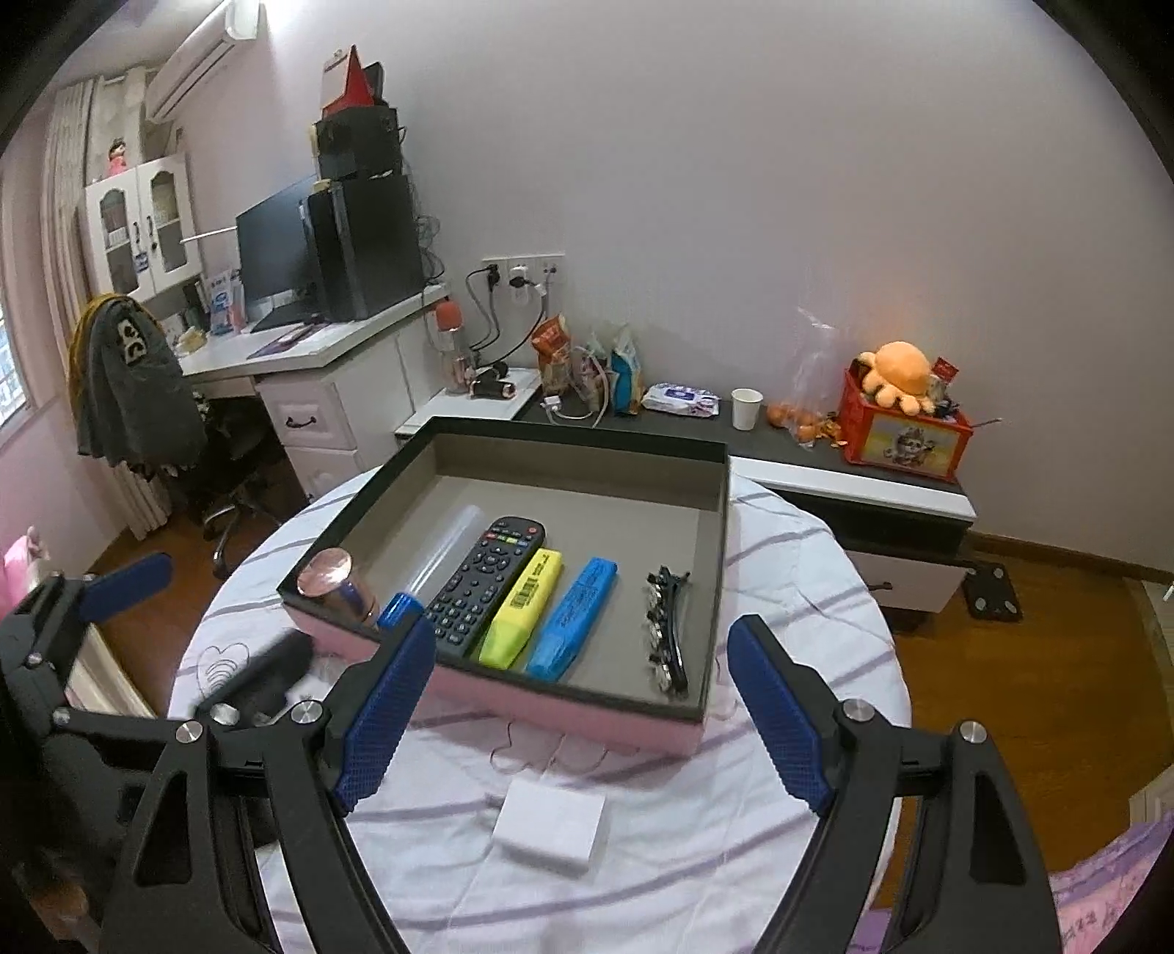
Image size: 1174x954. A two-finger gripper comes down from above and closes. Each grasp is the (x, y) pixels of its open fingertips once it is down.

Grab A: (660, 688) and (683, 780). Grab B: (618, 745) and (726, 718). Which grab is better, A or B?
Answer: A

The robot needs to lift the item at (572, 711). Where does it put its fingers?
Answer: [[657, 699], [704, 760]]

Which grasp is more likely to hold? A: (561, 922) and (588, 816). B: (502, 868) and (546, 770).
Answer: B

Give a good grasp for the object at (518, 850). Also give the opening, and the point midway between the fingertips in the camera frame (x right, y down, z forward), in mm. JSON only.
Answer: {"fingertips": [[536, 880], [567, 775]], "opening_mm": 63, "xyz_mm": [-14, 166, 188]}

